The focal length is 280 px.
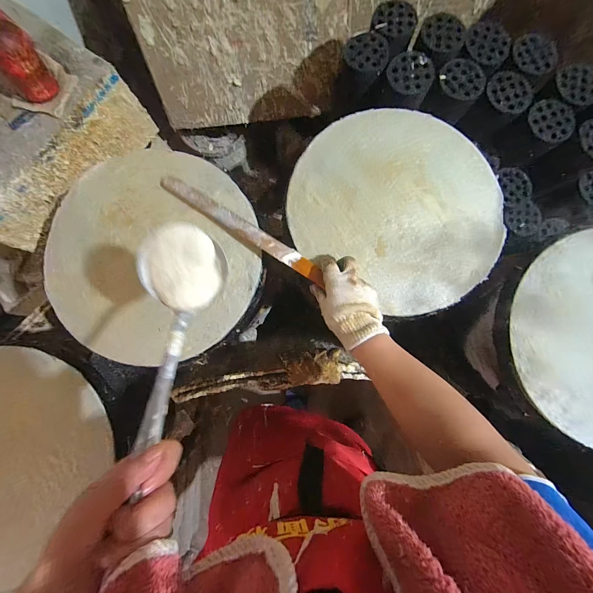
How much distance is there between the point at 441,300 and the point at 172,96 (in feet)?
3.335

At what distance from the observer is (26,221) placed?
588 mm

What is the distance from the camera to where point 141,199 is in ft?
1.636

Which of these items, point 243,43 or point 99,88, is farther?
point 243,43

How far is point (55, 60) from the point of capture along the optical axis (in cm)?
55.2

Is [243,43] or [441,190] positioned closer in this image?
[441,190]

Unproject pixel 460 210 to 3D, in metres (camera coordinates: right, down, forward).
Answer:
(0.294, -0.155, 0.493)

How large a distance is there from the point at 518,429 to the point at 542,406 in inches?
12.64

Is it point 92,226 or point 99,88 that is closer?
point 92,226

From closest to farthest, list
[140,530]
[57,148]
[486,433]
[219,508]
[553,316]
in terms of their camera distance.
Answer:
1. [140,530]
2. [486,433]
3. [219,508]
4. [553,316]
5. [57,148]

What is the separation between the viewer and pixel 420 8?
0.879 m

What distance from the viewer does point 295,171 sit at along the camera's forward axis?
0.508 m

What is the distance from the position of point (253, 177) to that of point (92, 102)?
74.7 centimetres

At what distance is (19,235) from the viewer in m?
0.596

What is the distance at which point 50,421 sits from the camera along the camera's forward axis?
1.531 ft

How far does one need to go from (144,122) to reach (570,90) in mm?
973

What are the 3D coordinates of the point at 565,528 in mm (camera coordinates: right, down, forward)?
(167, 144, 171)

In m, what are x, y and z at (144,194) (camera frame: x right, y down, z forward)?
(-0.275, -0.184, 0.498)

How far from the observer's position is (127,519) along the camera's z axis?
196 millimetres

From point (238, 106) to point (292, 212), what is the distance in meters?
0.667

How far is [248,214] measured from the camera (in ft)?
1.621

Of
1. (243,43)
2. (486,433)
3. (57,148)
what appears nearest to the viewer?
(486,433)

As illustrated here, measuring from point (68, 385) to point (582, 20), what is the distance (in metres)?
1.588
